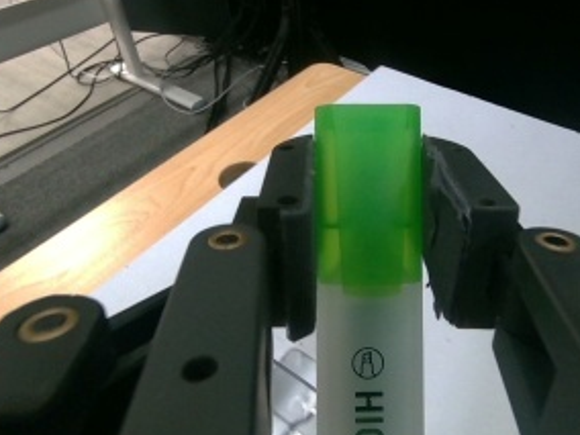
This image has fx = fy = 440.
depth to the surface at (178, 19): 72.1 in
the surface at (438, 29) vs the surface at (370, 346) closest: the surface at (370, 346)
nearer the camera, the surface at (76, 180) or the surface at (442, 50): the surface at (442, 50)
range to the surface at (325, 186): 3.7 in
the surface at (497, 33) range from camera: 42.5 in
